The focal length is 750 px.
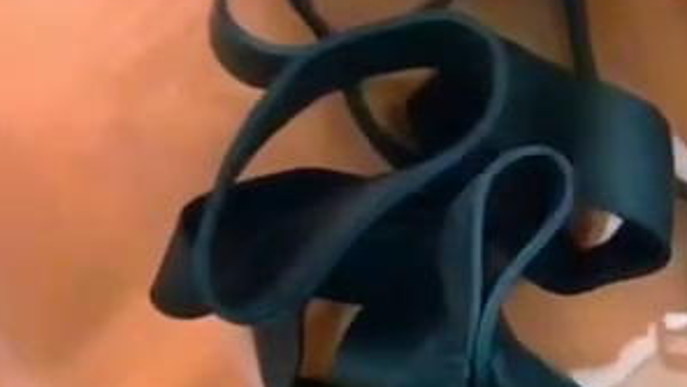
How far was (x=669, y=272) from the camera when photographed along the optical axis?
0.464 ft

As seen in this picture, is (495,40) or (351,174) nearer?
(495,40)

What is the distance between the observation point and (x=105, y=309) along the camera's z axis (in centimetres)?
16.6

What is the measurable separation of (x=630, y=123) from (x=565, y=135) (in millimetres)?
12

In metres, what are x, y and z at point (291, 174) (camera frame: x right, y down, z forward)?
(-0.010, -0.003, 0.147)

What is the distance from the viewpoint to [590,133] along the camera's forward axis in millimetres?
121

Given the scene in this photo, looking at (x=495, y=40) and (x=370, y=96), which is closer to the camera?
(x=495, y=40)

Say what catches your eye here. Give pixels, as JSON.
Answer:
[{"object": "black rubber band", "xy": [463, 218]}]

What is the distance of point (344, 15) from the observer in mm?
150

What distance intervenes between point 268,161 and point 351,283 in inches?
1.38

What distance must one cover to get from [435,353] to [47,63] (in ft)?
0.361

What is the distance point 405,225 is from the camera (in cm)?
12.8

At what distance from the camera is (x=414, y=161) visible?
146 millimetres

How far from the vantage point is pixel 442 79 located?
139mm

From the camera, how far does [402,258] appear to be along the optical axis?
13.0cm

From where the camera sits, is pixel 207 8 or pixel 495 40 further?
pixel 207 8

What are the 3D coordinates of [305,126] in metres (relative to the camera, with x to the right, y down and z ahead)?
(-0.007, -0.013, 0.153)
